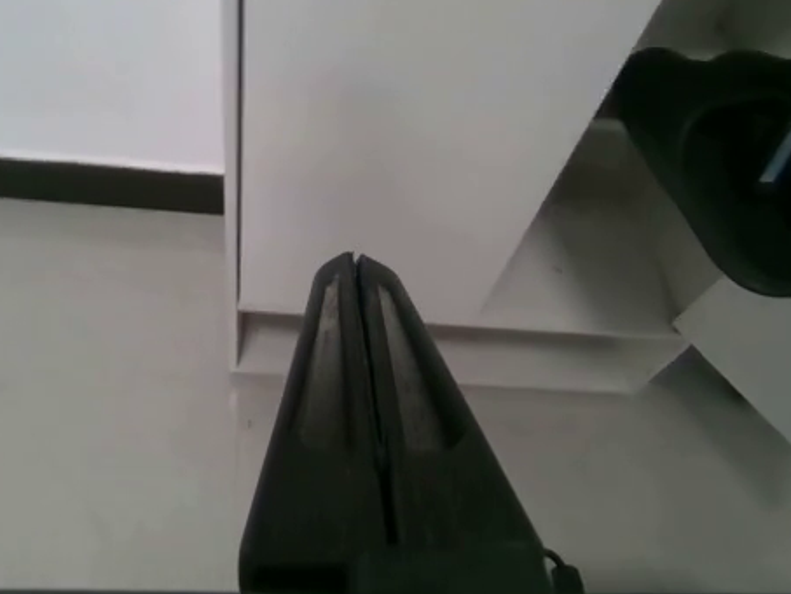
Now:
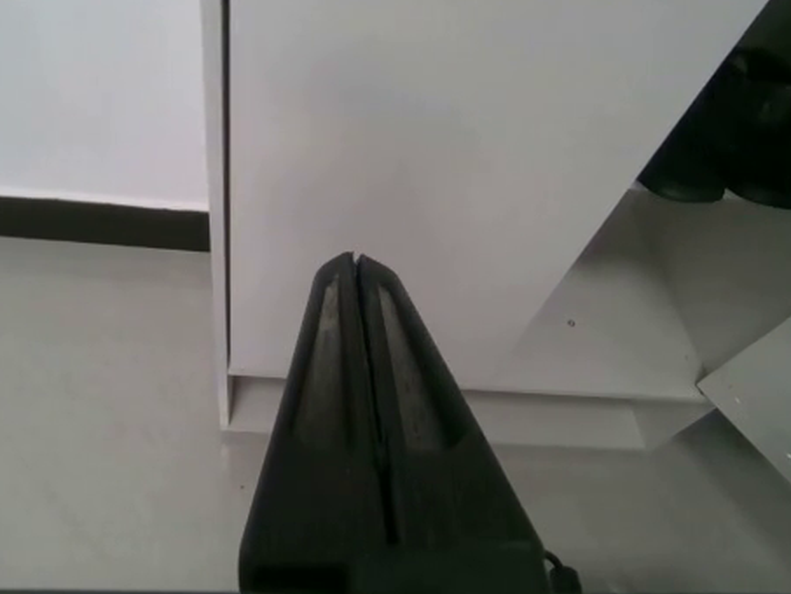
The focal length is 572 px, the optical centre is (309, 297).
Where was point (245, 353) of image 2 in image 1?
[254, 292]
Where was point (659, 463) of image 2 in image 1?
[639, 405]
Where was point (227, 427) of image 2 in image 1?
[236, 368]
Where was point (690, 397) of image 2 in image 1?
[666, 335]
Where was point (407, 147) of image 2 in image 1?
[401, 79]
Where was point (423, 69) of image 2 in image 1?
[414, 5]
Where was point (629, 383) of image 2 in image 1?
[608, 320]
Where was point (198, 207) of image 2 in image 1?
[213, 169]
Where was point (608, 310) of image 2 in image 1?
[589, 256]
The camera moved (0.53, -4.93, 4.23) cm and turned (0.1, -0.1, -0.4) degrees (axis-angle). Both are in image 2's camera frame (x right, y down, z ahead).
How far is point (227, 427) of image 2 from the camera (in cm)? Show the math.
Match in image 1: (236, 368)
Lens distortion: small
Corrected for the turn = (236, 368) rotated by (-0.1, 0.1, 0.4) degrees = (237, 368)
Disparity in y = 368 - 427 = -59 px
Pixels from centre = 368 - 297 = 71 px
Depth = (focal length * move down - pixels from centre * move ahead) / disparity = (572 * (-4.93) - 71 * 4.23) / (-59) = (-2819.96 - 300.33) / (-59) = -3120.29 / (-59) = 52.9 cm
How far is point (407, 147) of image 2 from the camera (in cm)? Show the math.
Match in image 1: (401, 79)
Lens distortion: small
Corrected for the turn = (401, 79) rotated by (-0.1, 0.1, 0.4) degrees = (403, 81)
Disparity in y = 81 - 147 = -66 px
Pixels from centre = 81 - 297 = -216 px
Depth = (focal length * move down - pixels from centre * move ahead) / disparity = (572 * (-4.93) - (-216) * 4.23) / (-66) = (-2819.96 - (-913.68)) / (-66) = -1906.28 / (-66) = 28.9 cm
